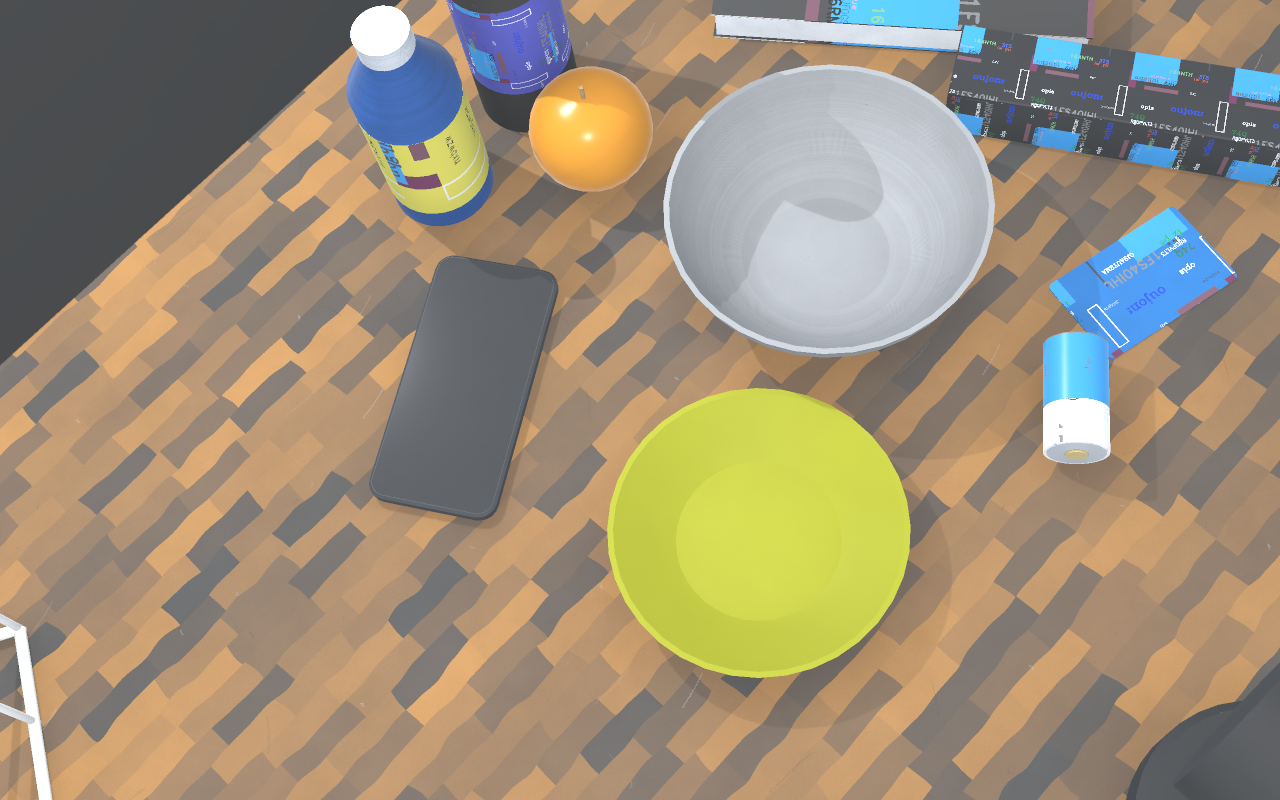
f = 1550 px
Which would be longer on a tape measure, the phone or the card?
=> the phone
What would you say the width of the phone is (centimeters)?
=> ~7.2 cm
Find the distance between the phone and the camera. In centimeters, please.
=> ~84.5 cm
